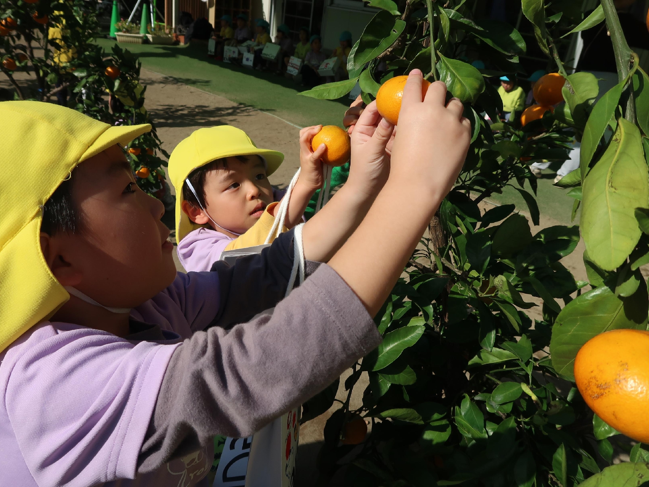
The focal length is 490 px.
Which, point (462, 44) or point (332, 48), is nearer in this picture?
point (462, 44)

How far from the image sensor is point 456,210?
1.29 m

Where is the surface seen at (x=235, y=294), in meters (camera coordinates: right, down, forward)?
(-0.22, 0.13, 1.21)

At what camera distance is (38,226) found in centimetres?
75

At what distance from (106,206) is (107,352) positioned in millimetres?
256

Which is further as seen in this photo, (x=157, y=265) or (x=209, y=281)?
(x=209, y=281)

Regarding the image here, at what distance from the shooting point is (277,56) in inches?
487

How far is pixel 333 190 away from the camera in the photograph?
2941 millimetres

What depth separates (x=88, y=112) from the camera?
3.30 meters

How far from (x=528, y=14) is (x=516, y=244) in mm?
529

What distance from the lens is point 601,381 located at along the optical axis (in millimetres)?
694

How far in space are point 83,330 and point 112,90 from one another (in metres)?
2.82

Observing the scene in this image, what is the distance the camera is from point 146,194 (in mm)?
993

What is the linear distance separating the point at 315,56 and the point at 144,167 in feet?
29.2

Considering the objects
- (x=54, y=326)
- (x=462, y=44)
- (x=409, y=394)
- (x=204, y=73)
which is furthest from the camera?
(x=204, y=73)

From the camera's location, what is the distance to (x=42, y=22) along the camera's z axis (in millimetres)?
3017

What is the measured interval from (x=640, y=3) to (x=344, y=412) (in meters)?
5.32

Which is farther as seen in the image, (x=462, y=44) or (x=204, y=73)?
(x=204, y=73)

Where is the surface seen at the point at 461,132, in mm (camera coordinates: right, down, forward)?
(207, -169, 751)

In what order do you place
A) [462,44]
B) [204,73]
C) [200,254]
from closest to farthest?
[462,44] → [200,254] → [204,73]

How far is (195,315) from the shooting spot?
119 cm

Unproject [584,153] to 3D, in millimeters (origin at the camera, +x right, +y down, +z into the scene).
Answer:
(365, -126, 703)

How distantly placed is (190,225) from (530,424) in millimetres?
1387
